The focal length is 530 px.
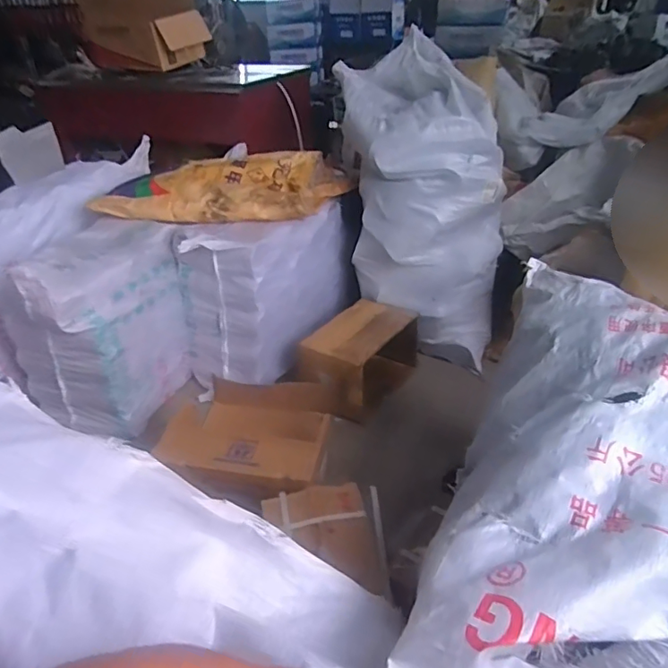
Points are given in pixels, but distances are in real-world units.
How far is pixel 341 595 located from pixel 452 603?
17.3 centimetres

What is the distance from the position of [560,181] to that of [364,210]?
2.150 feet

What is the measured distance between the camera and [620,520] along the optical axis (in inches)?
25.17

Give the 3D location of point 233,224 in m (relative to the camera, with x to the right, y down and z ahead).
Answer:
(-0.283, -0.308, 1.486)

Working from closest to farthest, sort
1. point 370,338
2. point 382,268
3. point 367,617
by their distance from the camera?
point 367,617 < point 370,338 < point 382,268

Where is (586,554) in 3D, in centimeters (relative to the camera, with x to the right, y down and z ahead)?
(29.4, 25.6, 61.5)

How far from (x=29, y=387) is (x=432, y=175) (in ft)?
3.942

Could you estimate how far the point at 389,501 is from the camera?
162.2 cm

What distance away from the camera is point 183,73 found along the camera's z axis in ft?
6.797

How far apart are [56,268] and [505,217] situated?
4.381 ft

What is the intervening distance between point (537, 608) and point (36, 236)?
147.2 centimetres

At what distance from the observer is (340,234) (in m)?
1.682

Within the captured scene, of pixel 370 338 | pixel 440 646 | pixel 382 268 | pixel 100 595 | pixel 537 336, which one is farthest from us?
pixel 382 268

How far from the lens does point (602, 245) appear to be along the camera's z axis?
5.193 feet

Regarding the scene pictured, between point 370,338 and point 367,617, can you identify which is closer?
point 367,617

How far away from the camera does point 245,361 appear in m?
1.491

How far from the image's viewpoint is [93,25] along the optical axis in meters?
2.039

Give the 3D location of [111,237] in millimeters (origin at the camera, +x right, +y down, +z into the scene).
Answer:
(-625, -270, 1487)

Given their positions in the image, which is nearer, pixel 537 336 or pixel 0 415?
pixel 0 415

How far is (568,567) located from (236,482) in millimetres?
693

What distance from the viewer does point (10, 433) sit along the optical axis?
0.676 m

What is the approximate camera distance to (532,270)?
1.110 metres

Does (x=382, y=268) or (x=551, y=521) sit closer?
(x=551, y=521)
